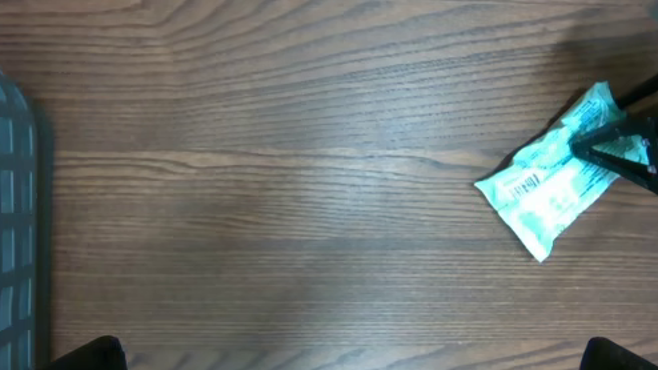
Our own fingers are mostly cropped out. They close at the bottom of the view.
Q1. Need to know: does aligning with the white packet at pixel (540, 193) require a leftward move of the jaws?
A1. nope

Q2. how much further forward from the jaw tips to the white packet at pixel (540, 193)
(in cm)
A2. ~25.1 cm

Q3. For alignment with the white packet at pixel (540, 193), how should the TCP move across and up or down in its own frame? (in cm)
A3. right 15.9 cm / down 7.1 cm

